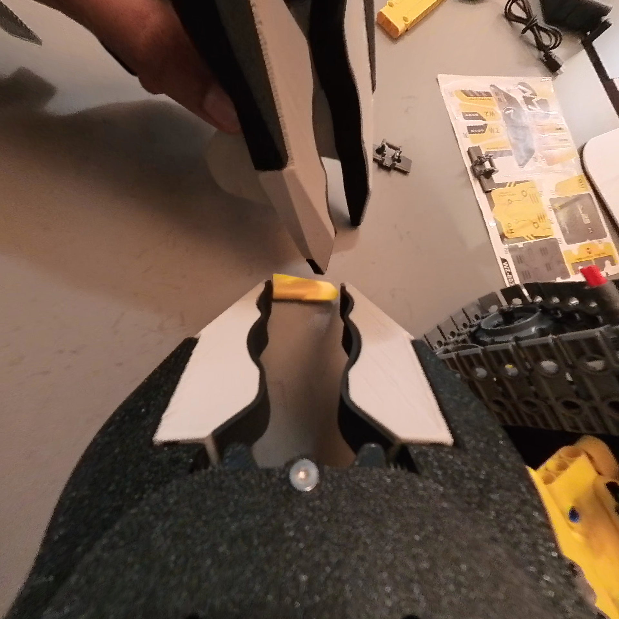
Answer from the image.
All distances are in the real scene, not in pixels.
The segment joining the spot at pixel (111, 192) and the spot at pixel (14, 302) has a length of 73 millimeters.
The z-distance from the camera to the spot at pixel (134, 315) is 137 millimeters.
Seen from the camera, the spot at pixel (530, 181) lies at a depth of 218 millimeters.
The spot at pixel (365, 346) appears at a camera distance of 90 millimeters.
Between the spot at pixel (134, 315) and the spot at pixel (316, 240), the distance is 103 millimeters.
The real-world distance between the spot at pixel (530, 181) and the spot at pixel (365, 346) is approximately 242 millimeters.
